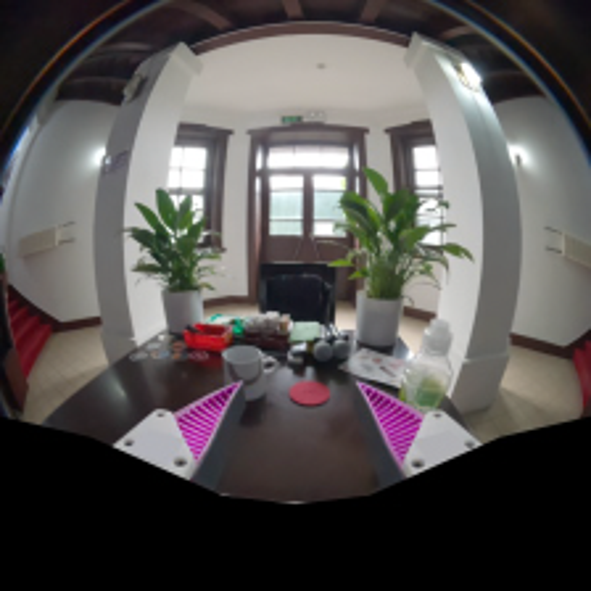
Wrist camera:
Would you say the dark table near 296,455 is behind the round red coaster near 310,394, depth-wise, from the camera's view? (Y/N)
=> N
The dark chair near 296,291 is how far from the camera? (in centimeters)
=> 120.0 centimeters
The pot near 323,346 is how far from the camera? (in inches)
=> 24.0 inches
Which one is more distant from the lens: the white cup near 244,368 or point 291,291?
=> point 291,291
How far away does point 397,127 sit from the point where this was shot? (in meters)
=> 2.538 meters
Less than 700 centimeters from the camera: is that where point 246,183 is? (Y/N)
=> Y
